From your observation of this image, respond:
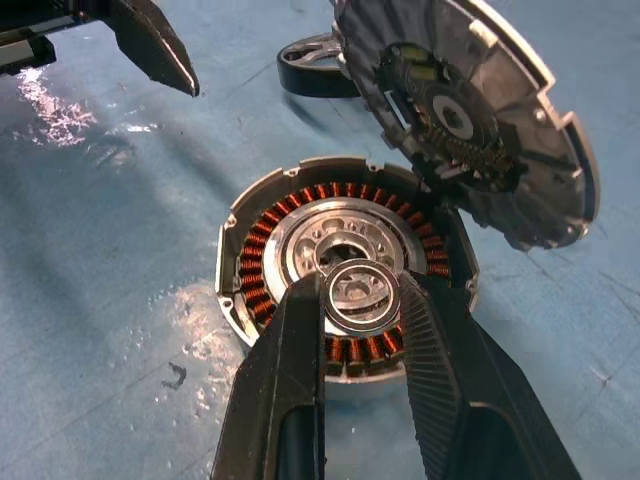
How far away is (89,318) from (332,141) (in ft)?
0.486

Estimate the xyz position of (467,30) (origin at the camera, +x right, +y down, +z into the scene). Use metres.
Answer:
(0.032, -0.044, 0.082)

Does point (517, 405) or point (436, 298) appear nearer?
point (517, 405)

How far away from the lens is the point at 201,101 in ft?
0.788

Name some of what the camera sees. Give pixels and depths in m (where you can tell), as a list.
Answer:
- small silver ring [361,295]
- lid [471,120]: 0.107 m

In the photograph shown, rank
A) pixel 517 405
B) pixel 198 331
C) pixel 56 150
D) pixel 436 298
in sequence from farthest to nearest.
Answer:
pixel 56 150 > pixel 198 331 > pixel 436 298 > pixel 517 405

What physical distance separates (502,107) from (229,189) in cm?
14.2

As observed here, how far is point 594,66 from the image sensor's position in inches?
10.64

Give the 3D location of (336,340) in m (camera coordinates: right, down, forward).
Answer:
(0.007, 0.033, 0.134)

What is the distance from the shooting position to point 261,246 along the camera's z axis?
0.154m

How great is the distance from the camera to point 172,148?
0.217 m

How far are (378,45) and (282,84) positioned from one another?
12.4 cm

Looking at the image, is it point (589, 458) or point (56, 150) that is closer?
point (589, 458)

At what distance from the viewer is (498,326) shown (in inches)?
6.48

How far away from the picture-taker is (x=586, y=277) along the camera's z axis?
179 mm

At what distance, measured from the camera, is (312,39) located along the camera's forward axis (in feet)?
0.788

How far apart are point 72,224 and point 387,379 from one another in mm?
161

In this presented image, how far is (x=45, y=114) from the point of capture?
23.1 cm
